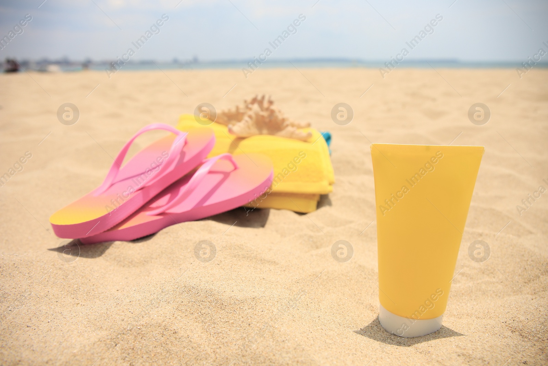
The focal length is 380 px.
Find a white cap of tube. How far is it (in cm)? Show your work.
Location: (407, 324)
Endpoints: (378, 320), (440, 327)
Apparent size = √((440 − 378)² + (327 − 320)²) = 62 px
Actual size ≈ 4.7 cm
Depth = focal length × actual size ÷ apparent size = 380 × 4.7 ÷ 62 = 28.8 cm
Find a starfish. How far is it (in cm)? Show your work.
Location: (261, 120)
Endpoints: (219, 113), (311, 133)
Apparent size = √((311 − 219)² + (133 − 113)²) = 94 px
Actual size ≈ 13.6 cm
Depth = focal length × actual size ÷ apparent size = 380 × 13.6 ÷ 94 = 55.0 cm
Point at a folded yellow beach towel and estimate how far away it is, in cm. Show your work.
Location: (286, 161)
Endpoints: (180, 116), (331, 189)
Apparent size = √((331 − 180)² + (189 − 116)²) = 168 px
Actual size ≈ 21.9 cm
Depth = focal length × actual size ÷ apparent size = 380 × 21.9 ÷ 168 = 49.5 cm
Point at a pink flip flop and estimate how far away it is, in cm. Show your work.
Location: (197, 196)
Endpoints: (82, 242), (271, 163)
Apparent size = √((271 − 82)² + (242 − 163)²) = 205 px
Actual size ≈ 23.4 cm
Depth = focal length × actual size ÷ apparent size = 380 × 23.4 ÷ 205 = 43.4 cm
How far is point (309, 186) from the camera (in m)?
0.478
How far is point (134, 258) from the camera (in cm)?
37.1
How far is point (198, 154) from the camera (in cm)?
45.5
